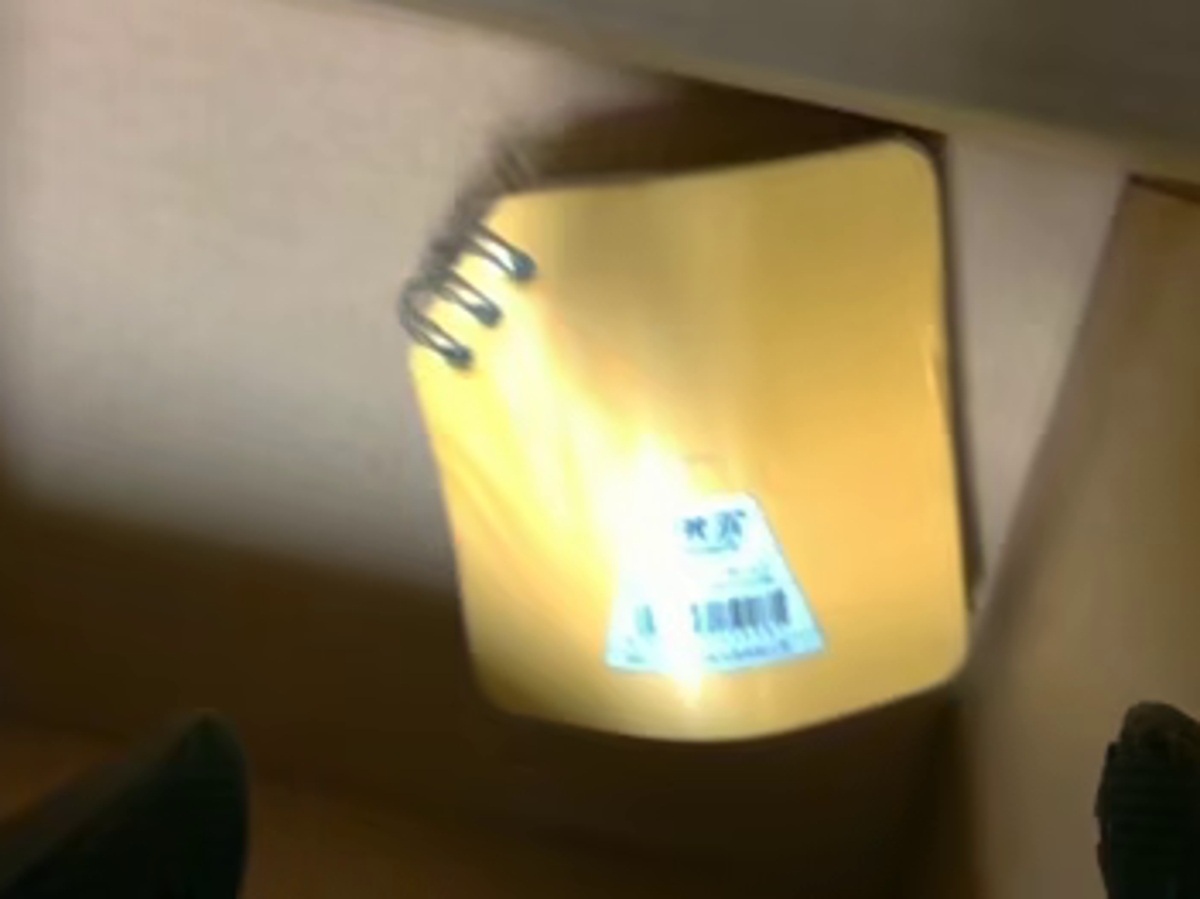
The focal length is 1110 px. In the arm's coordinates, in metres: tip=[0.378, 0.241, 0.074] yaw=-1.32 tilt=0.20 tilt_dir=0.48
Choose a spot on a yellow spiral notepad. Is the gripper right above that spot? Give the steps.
Yellow spiral notepad: pixel (678, 326)
Where the gripper would land: (685, 540)
Gap right in the image ≈ -0.001 m
Gap up in the image ≈ 0.029 m
Image right, in the arm's axes = (cos(yaw), sin(yaw)) = (cos(-1.32), sin(-1.32)) = (0.248, -0.969)
Image up, in the arm's axes = (-sin(yaw), cos(yaw)) = (0.969, 0.248)
Move = gap right × image right + gap up × image up = -0.001 × (0.248, -0.969) + 0.029 × (0.969, 0.248) = (0.028, 0.008) m
New position = tip + move = (0.378, 0.241) + (0.028, 0.008) = (0.406, 0.249) m
Distance to move = √(0.028² + 0.008²) = 0.029 m
Lined up (within 0.02 m)? 0.029 ≥ 0.02, so no
